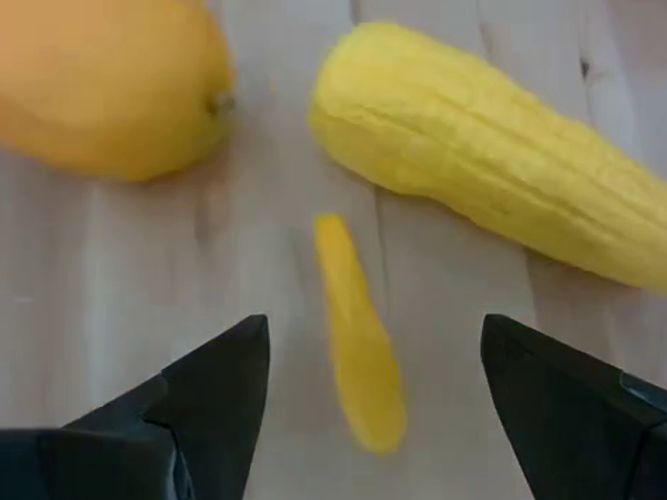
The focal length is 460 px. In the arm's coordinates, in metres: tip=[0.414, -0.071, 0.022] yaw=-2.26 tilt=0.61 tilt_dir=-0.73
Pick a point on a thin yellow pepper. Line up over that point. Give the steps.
Thin yellow pepper: at (359, 335)
Going straight down, the gripper lands at: (370, 343)
Gap right in the image ~ -0.003 m
Gap up in the image ~ 0.002 m
Image right, in the arm's axes = (cos(yaw), sin(yaw)) = (cos(-2.26), sin(-2.26)) = (-0.636, -0.772)
Image up, in the arm's axes = (-sin(yaw), cos(yaw)) = (0.772, -0.636)
Move = gap right * image right + gap up * image up = -0.003 * (-0.636, -0.772) + 0.002 * (0.772, -0.636) = (0.003, 0.001) m
New position = tip + move = (0.414, -0.071) + (0.003, 0.001) = (0.417, -0.070) m
Length of the move = sqrt(0.003**2 + 0.001**2) = 0.003 m
Lined up to begin with (within 0.02 m)? 0.003 < 0.02, so yes
